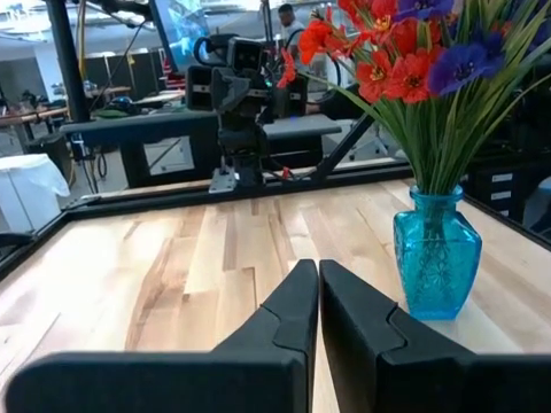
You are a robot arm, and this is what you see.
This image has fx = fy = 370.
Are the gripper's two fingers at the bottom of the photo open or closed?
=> The gripper's fingers are closed together.
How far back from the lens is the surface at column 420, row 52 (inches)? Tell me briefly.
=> Roughly 9.1 in.
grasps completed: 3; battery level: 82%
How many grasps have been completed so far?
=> 3 grasps have been completed.
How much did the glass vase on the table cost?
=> Can't tell from the photo.
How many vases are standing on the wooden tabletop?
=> There is one vase on the tabletop.
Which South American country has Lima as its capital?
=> Peru
